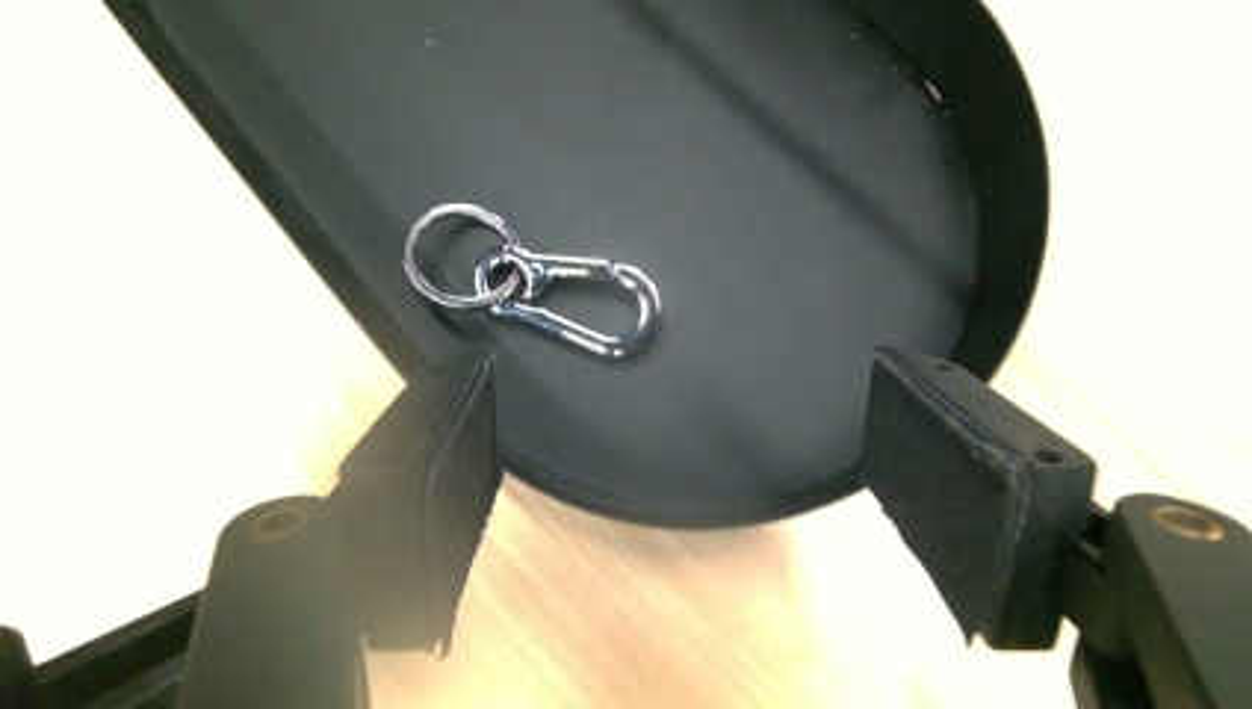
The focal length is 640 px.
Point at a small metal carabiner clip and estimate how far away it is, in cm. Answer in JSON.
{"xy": [541, 267], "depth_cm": 16.7}
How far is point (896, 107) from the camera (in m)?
0.171
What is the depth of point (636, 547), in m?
0.156
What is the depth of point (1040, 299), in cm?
16.4
